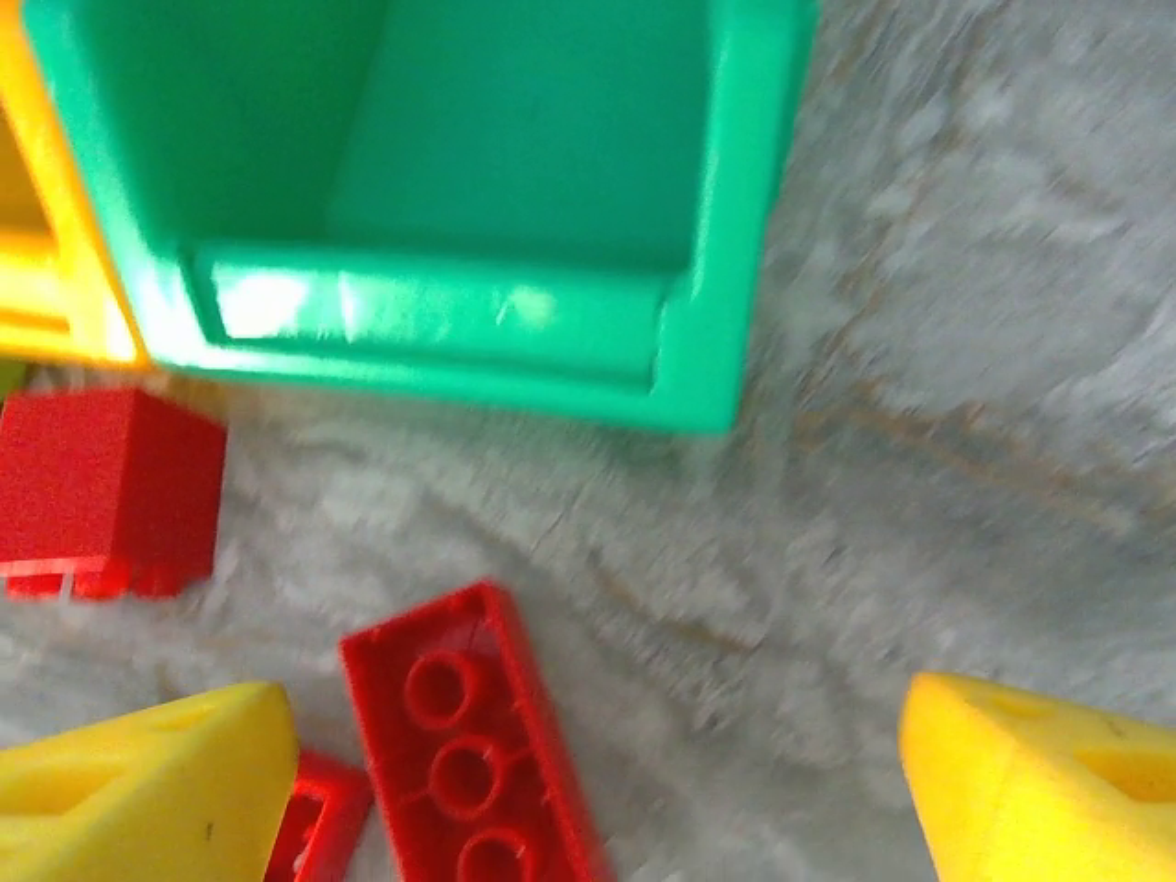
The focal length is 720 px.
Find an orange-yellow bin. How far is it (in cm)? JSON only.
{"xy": [46, 239], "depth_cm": 14.9}
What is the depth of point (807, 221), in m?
0.172
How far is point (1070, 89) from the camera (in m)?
0.171
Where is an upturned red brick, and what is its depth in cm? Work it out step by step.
Location: (469, 735)
Opposite edges: (375, 788), (557, 727)
Apparent span = sqrt((557 - 375)^2 + (788 - 727)^2) = 192 px
Real span: about 3.4 cm
Depth = focal length * real span / apparent span = 720 * 3.4 / 192 = 12.8 cm
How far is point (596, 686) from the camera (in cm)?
15.0
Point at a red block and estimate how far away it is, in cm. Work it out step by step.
Location: (101, 487)
Opposite edges: (113, 388), (113, 598)
Apparent span = 598 - 388 = 210 px
Real span: about 4.4 cm
Depth = focal length * real span / apparent span = 720 * 4.4 / 210 = 15.1 cm
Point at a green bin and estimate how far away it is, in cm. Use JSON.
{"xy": [478, 204], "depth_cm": 18.3}
